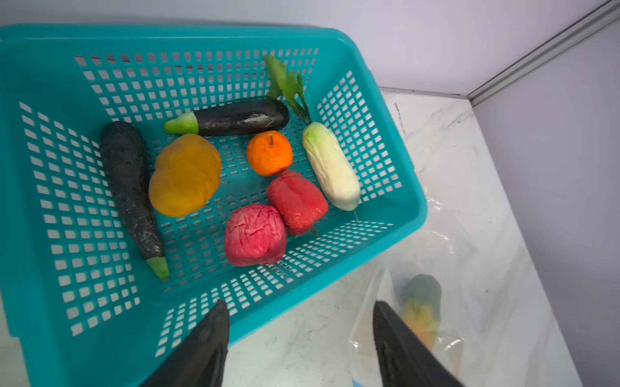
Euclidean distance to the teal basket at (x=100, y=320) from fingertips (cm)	17
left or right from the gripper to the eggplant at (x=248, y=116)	left
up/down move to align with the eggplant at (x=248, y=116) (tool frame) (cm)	up: 4
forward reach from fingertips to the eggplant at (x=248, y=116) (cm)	23
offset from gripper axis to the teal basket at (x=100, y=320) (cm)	left: 15, down: 7
